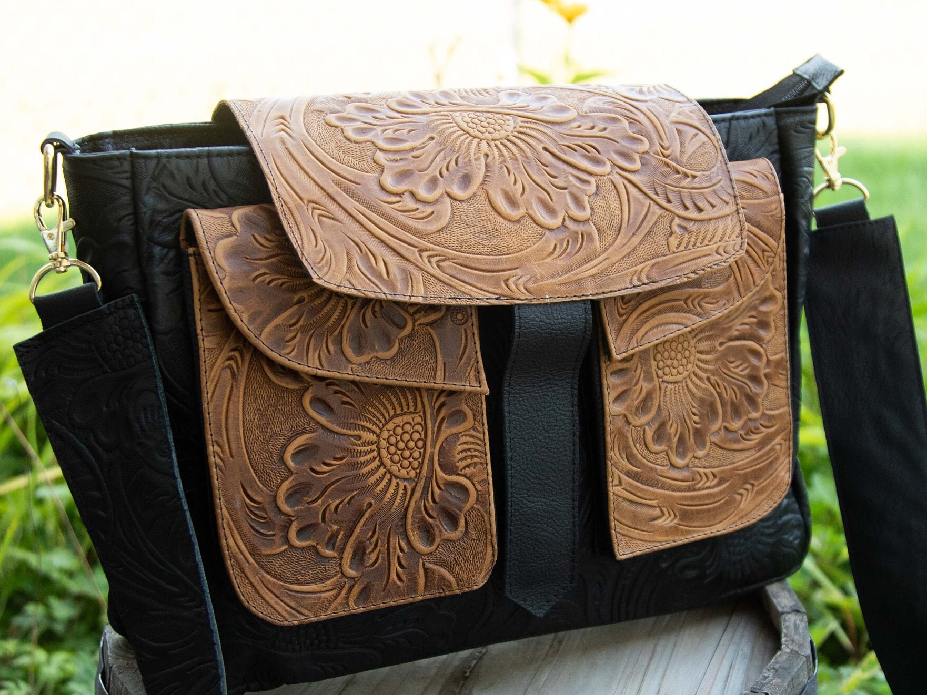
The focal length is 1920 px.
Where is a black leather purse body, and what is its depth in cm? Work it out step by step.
Location: (517, 412)
Edges: (82, 254), (807, 532)
Size in the image = √((807 - 82)² + (532 - 254)²) = 776 px
Real size ≈ 37.1 cm
Depth = focal length · real size / size in the image = 1920 · 37.1 / 776 = 91.8 cm
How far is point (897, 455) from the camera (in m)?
0.978
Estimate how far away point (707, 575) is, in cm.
98.4
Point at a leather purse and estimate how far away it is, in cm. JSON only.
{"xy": [500, 483], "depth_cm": 92.0}
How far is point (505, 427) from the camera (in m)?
0.906
